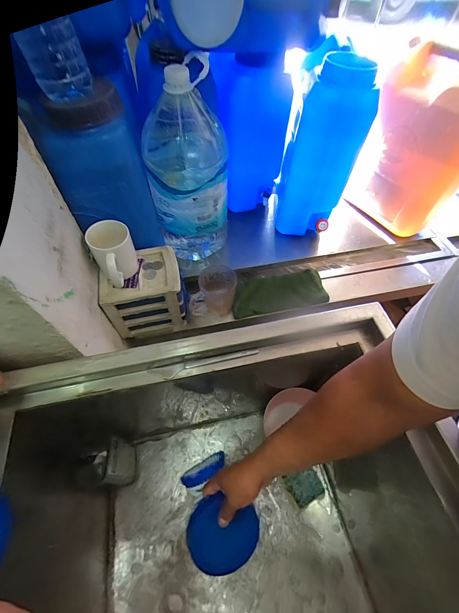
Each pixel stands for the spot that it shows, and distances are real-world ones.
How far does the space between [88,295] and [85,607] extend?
612mm

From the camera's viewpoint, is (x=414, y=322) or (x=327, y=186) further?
(x=327, y=186)

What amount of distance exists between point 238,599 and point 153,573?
7.29 inches

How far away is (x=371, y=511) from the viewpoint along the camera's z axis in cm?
64.5

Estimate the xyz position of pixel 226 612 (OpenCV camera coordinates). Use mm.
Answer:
(-6, 617, 546)

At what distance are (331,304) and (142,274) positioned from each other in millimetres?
510

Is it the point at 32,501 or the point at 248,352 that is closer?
the point at 248,352

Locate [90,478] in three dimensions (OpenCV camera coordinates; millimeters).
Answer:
(-268, 330, 519)

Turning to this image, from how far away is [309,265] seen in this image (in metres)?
0.98

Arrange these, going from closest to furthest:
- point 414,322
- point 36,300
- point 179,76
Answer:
point 414,322 → point 36,300 → point 179,76

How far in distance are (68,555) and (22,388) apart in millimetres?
451

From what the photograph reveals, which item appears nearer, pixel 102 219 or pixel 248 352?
pixel 248 352

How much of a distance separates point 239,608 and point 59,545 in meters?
0.39

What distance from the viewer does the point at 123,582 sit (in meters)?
0.57

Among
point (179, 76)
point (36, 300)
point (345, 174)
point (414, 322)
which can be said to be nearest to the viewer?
point (414, 322)

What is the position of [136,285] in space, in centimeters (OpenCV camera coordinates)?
(-20.4, -4.6, 59.1)

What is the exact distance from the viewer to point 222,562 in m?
0.44

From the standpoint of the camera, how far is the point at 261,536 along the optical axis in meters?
0.61

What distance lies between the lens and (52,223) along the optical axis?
415 millimetres

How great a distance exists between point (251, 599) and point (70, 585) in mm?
367

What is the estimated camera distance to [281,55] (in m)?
0.58

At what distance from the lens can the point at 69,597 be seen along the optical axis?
20.82 inches

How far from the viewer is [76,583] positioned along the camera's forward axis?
1.789 ft
